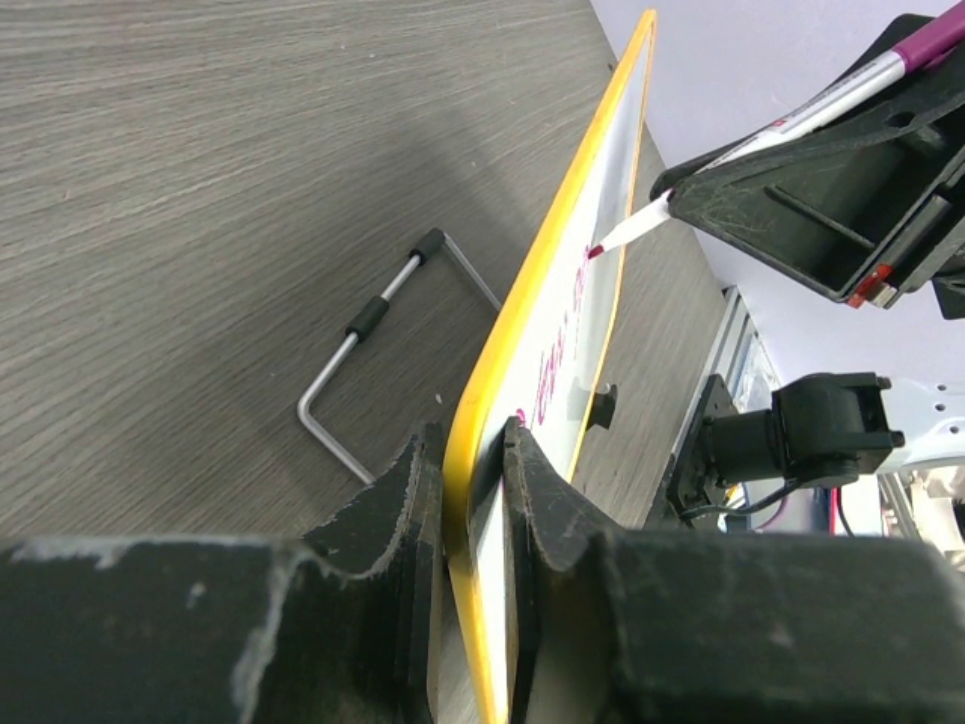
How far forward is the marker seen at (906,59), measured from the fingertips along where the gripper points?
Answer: 5.1 inches forward.
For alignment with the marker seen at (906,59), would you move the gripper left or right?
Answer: That's right.
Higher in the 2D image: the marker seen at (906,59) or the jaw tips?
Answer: In the 2D image, the marker seen at (906,59) appears higher than the jaw tips.
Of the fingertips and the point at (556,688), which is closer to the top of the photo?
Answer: The fingertips are nearer the top of the photo than the point at (556,688).
